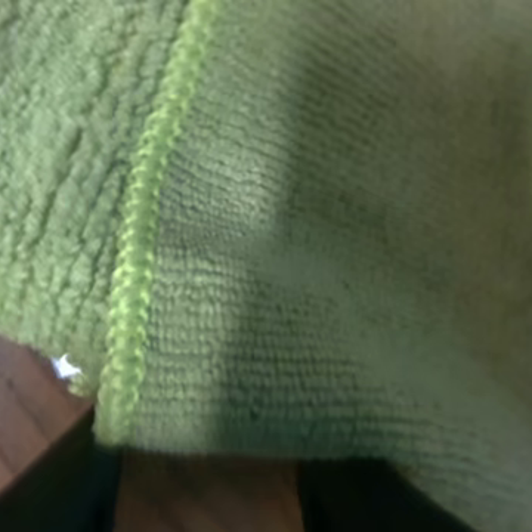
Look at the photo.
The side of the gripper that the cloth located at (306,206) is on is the right.
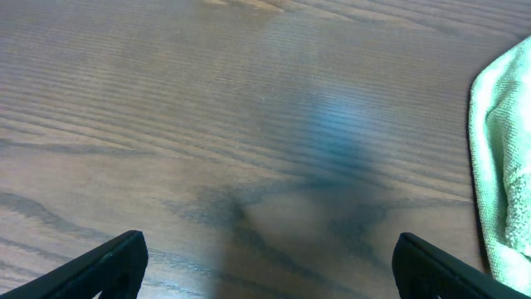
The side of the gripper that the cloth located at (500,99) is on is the right.
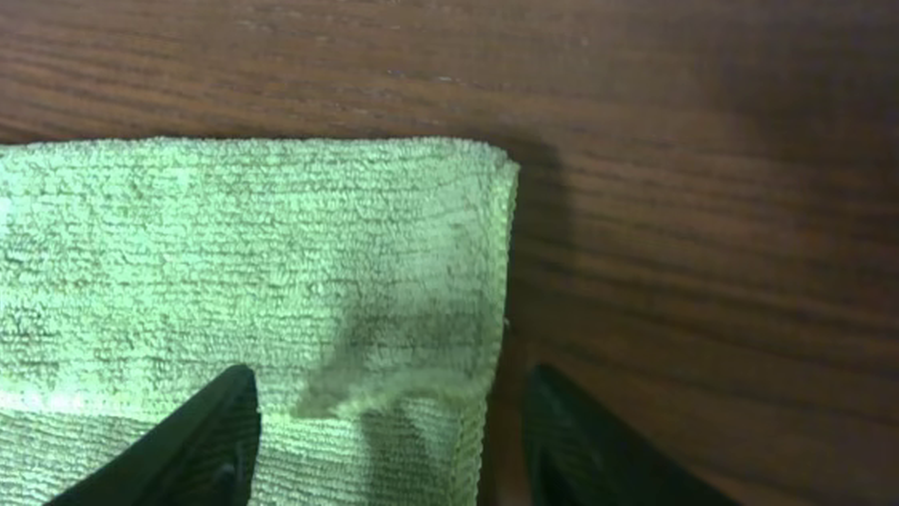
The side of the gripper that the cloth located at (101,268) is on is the left.
